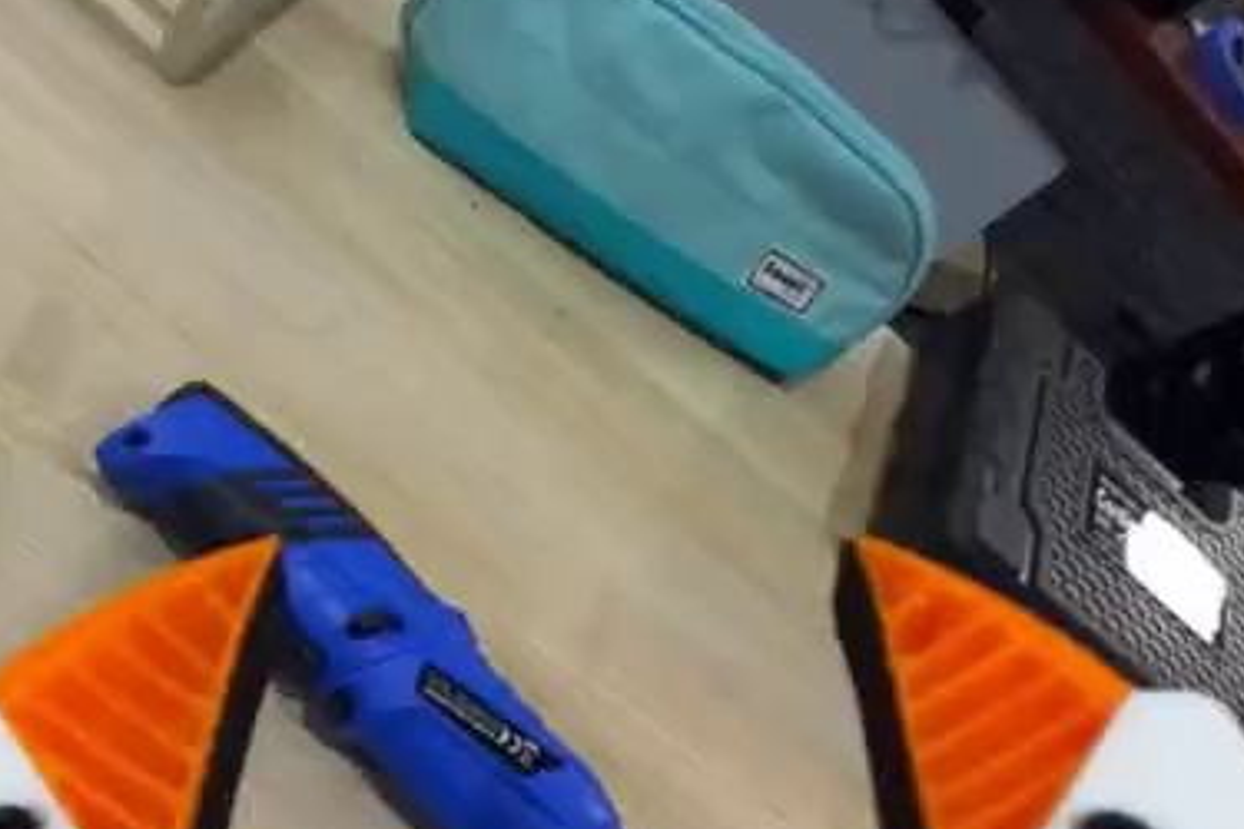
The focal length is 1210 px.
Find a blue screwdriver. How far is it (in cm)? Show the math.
Pixel: (373, 671)
Endpoints: (333, 741), (459, 614)
Size in the image = √((459 − 333)² + (741 − 614)²) = 179 px
True size ≈ 5.2 cm
Distance from the camera = focal length × true size ÷ size in the image = 1210 × 5.2 ÷ 179 = 35.2 cm
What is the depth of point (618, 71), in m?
0.448
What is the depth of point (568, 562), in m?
0.440
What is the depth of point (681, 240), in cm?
48.7
